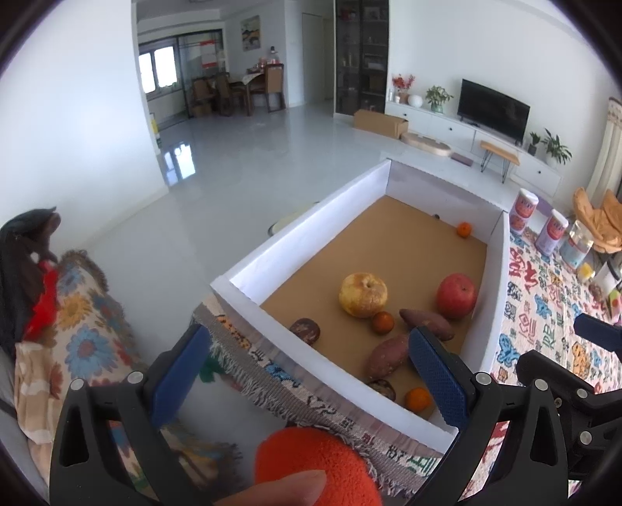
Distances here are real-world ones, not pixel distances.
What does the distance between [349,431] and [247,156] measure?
222.6 cm

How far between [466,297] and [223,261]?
107.2 centimetres

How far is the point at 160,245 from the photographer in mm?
1224

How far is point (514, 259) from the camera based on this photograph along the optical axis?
402 mm

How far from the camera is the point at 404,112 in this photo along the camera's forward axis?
234.0 cm

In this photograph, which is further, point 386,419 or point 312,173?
point 312,173

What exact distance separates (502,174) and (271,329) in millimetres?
2922

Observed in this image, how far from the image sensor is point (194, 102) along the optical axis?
3.760 meters

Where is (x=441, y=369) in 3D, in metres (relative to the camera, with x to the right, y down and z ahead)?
(0.050, 0.042, 0.073)

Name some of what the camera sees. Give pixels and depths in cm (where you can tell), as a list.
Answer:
- orange fuzzy sleeve (315, 463): 17.2 cm
- white-walled box (296, 233): 33.2 cm
- floral throw (84, 311)

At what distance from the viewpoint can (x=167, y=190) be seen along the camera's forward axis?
1.628 metres

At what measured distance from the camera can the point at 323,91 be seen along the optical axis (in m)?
3.859

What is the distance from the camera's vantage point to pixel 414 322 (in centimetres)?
29.3

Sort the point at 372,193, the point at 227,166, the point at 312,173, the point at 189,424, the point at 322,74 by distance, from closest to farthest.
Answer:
the point at 372,193 → the point at 189,424 → the point at 312,173 → the point at 227,166 → the point at 322,74

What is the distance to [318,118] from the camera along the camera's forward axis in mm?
2950

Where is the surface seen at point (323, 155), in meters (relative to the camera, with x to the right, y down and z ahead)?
(0.138, -0.909, 2.001)

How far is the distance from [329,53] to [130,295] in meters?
4.920
